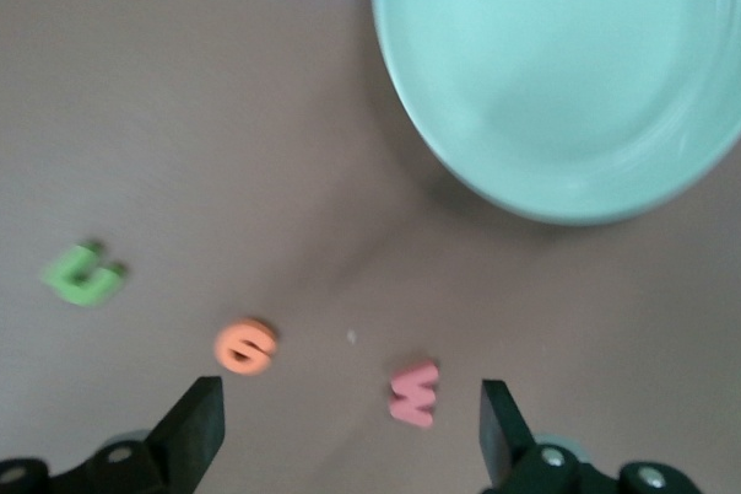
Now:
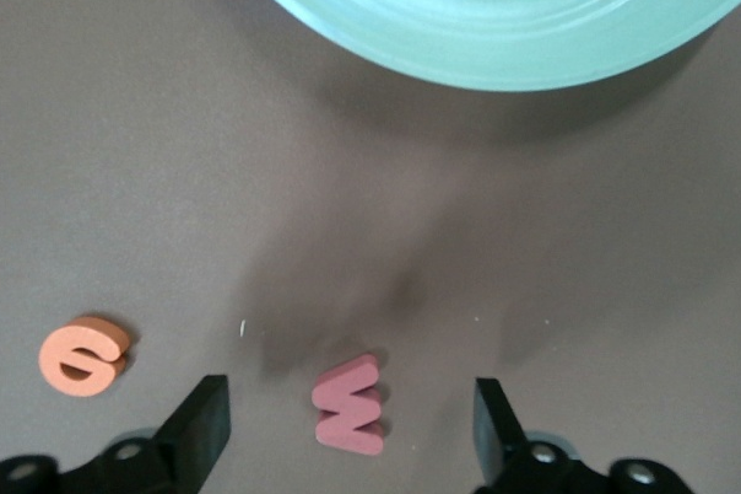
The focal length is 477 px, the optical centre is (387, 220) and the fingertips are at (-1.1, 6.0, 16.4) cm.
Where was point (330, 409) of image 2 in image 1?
[403, 394]
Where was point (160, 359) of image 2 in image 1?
[295, 354]
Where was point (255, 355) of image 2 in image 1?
[359, 356]
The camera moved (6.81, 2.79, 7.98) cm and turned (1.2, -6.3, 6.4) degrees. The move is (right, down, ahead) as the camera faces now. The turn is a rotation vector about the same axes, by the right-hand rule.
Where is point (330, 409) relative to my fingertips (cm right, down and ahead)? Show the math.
Same point in image 1: (403, 394)
Lens distortion: small
Without the rotation = (403, 394) rotated by (-1.2, 6.3, -6.4) degrees = (477, 402)
Disparity in x = 477 − 330 = 147 px
Pixels from centre = 477 − 387 = 90 px
Depth = (focal length × move right − pixels from centre × move ahead) / disparity = (477 × 6.81 − 90 × 7.98) / 147 = (3248.37 − 718.2) / 147 = 2530.17 / 147 = 17.2 cm
Right of the camera = (x − centre x) × depth / focal length = (330 − 387) × 17.2 / 477 = -2.1 cm
Down from the camera = (y − centre y) × depth / focal length = (409 − 220) × 17.2 / 477 = 6.8 cm
From the fingertips = (right, down, depth) − fingertips = (-2.1, 6.8, 17.2) − (-1.1, 6.0, 16.4) = (-1.0, 0.8, 0.8) cm
Would closing now pinch that exact spot? maybe
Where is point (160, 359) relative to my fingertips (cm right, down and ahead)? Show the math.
Same point in image 1: (295, 354)
Lens distortion: small
Without the rotation = (295, 354) rotated by (-1.2, 6.3, -6.4) degrees = (364, 369)
Disparity in x = 364 − 160 = 204 px
Pixels from centre = 364 − 387 = -23 px
Depth = (focal length × move right − pixels from centre × move ahead) / disparity = (477 × 6.81 − (-23) × 7.98) / 204 = (3248.37 − (-183.54)) / 204 = 3431.91 / 204 = 16.8 cm
Right of the camera = (x − centre x) × depth / focal length = (160 − 387) × 16.8 / 477 = -8.0 cm
Down from the camera = (y − centre y) × depth / focal length = (359 − 220) × 16.8 / 477 = 4.9 cm
From the fingertips = (right, down, depth) − fingertips = (-8.0, 4.9, 16.8) − (-1.1, 6.0, 16.4) = (-6.9, -1.1, 0.4) cm
Would closing now pinch that exact spot? no
